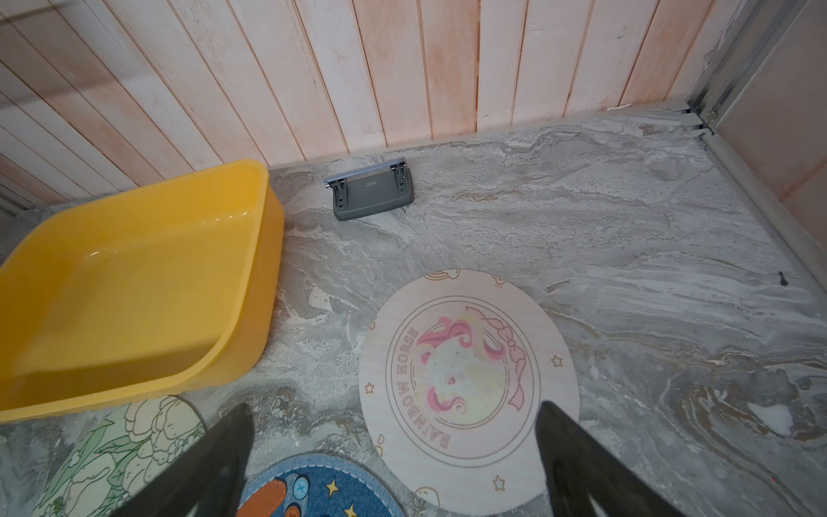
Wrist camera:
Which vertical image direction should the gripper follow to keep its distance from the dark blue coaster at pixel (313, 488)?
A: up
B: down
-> A
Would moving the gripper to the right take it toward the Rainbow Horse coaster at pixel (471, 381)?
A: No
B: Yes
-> B
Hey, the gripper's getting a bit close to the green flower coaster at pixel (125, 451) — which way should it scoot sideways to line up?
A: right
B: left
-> B
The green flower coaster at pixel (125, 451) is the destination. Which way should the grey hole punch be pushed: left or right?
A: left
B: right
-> A
